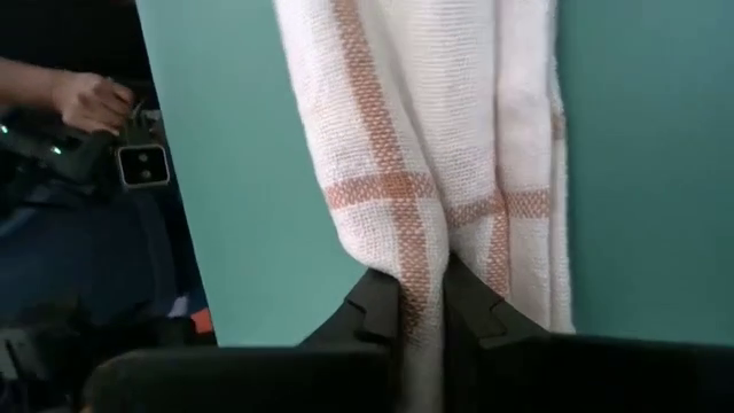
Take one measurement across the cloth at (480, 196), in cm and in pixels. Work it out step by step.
Physical size ≈ 6.7 cm
Endpoints: (329, 207), (564, 191)
Apparent size = √((564 − 329)² + (207 − 191)²) = 236 px
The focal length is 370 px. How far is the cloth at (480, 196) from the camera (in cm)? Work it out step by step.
Distance = focal length × physical size / apparent size = 370 × 6.7 / 236 = 10.5 cm
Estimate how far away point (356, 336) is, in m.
0.060
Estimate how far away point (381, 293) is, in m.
0.078
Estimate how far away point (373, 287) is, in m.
0.081
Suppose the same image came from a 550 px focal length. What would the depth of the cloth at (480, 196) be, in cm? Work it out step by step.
Distance = focal length × physical size / apparent size = 550 × 6.7 / 236 = 15.6 cm
